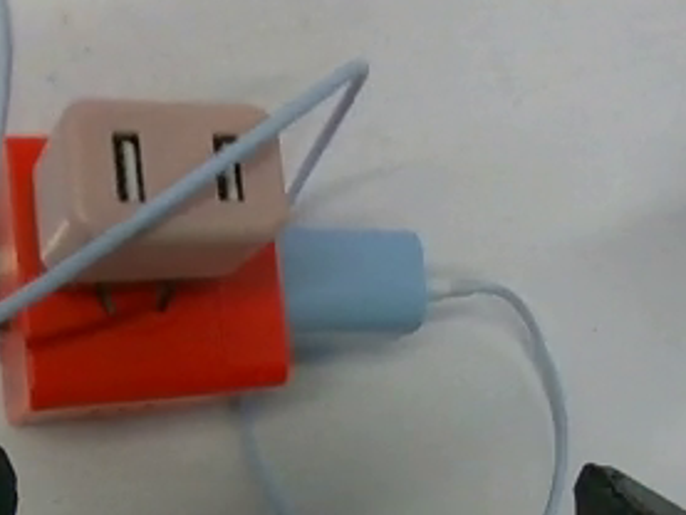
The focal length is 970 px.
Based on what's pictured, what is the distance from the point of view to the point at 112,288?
207mm

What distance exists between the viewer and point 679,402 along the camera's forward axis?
0.34 metres

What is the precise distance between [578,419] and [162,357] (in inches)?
6.55

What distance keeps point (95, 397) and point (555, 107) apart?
0.21 metres

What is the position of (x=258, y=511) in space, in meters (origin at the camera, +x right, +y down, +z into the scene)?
(-0.024, 0.073, 0.271)

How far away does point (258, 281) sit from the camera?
22.2 cm

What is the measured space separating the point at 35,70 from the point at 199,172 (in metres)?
0.12

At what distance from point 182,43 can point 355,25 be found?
58mm

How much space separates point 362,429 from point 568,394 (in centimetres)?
7.7

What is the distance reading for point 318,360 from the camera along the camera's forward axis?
289mm

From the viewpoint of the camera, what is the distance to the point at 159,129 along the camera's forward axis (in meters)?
0.17

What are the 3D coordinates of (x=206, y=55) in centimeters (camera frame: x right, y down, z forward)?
(-4.1, -5.9, 29.6)

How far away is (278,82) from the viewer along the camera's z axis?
11.96 inches

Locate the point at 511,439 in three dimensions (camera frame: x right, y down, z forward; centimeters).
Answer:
(5.4, 5.9, 31.0)

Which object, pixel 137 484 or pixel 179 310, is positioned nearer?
pixel 179 310

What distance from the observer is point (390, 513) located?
287 mm

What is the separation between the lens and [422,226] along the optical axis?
1.029 ft

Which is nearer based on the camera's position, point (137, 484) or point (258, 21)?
point (137, 484)

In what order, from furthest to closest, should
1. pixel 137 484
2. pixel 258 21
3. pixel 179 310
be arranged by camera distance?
pixel 258 21
pixel 137 484
pixel 179 310

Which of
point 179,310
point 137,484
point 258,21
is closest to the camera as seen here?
point 179,310

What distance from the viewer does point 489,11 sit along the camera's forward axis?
1.125 ft

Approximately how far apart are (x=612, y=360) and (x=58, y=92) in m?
0.20
